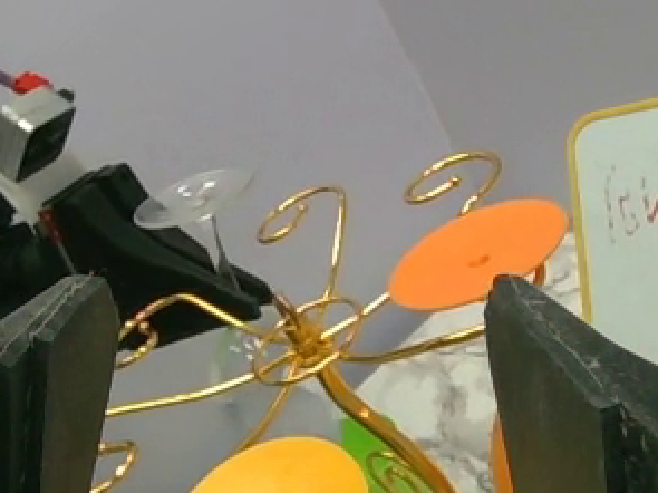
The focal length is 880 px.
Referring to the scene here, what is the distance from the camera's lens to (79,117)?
810 millimetres

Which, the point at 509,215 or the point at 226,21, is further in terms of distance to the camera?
the point at 226,21

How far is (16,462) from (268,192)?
0.83 meters

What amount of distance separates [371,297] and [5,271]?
564 mm

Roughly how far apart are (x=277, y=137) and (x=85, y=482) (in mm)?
813

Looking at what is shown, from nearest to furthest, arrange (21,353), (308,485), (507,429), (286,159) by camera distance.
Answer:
(21,353) < (507,429) < (308,485) < (286,159)

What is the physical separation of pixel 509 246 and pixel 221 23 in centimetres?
62.1

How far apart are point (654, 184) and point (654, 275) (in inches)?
2.53

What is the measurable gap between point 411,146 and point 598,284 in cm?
43.4

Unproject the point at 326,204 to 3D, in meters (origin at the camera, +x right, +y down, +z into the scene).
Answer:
(-0.003, -0.048, 0.973)

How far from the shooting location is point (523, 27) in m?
0.86

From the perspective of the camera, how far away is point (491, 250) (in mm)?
341

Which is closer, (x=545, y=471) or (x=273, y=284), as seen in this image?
(x=545, y=471)

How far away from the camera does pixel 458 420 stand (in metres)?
0.82

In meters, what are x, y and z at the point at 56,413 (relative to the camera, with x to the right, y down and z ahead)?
(-0.037, 0.022, 0.119)

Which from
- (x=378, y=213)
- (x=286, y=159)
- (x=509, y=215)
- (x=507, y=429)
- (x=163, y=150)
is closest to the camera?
(x=507, y=429)

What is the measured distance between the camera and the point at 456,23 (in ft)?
3.04

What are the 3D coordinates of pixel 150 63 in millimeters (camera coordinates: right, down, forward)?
(-175, -179, 846)

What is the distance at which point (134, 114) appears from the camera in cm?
84.2

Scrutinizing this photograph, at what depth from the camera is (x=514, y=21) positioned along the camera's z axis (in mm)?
866

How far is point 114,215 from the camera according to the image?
1.606ft

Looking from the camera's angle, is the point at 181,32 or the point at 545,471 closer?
the point at 545,471

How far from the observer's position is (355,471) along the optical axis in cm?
29.5
